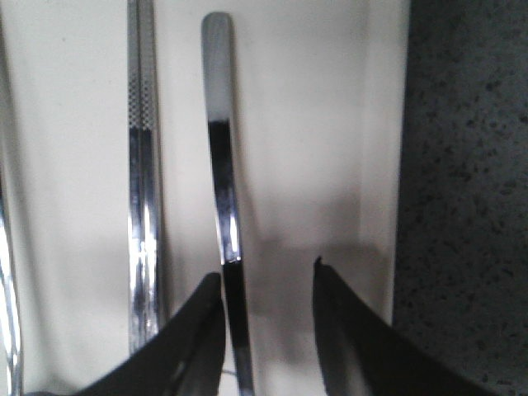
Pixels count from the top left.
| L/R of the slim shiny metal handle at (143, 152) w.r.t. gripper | left |
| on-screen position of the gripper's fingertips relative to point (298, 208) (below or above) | below |
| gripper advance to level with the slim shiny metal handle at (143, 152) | 0.030 metres |
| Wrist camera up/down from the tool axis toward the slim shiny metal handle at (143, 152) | up |
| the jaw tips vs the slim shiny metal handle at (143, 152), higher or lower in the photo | lower |
